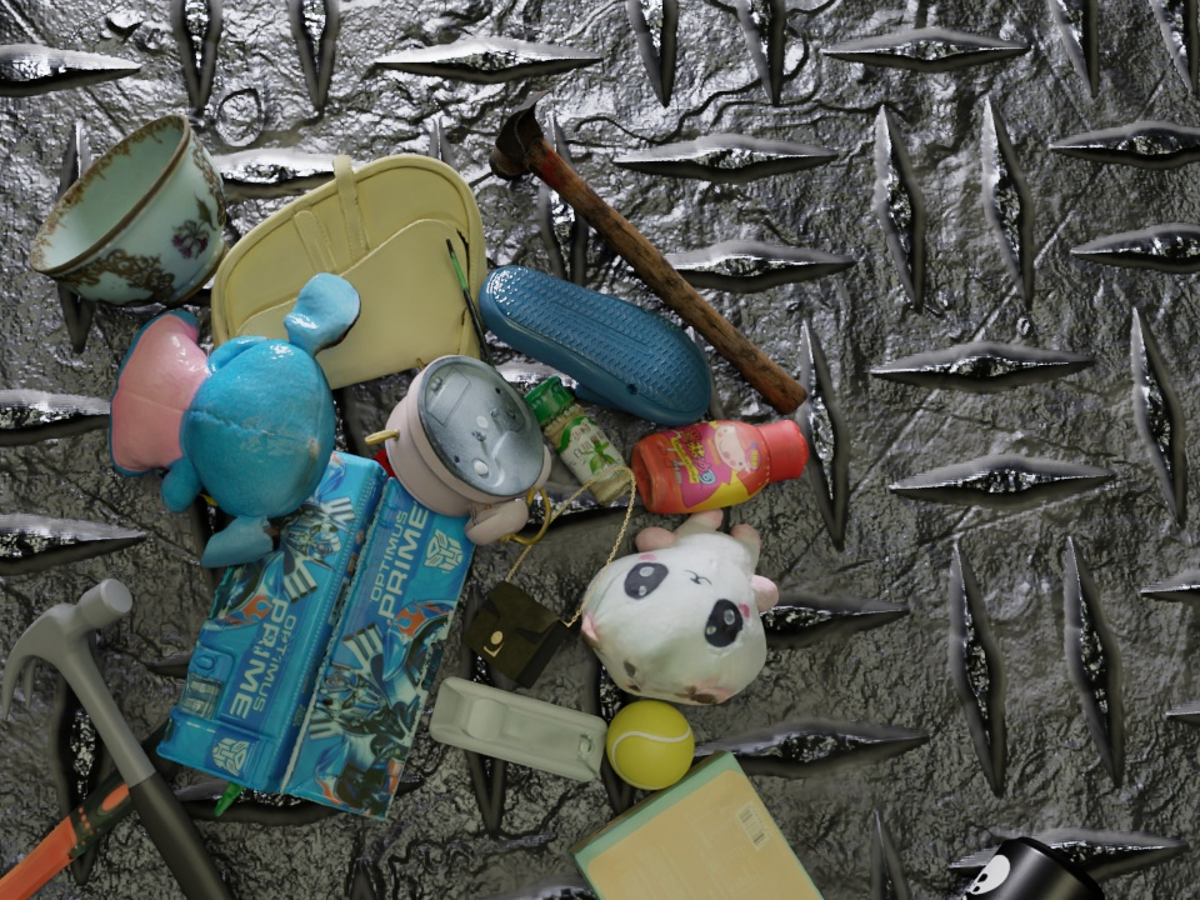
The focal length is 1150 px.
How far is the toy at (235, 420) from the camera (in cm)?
81.1
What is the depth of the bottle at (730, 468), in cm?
91.2
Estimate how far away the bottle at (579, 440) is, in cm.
91.2
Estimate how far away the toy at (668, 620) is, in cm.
87.1
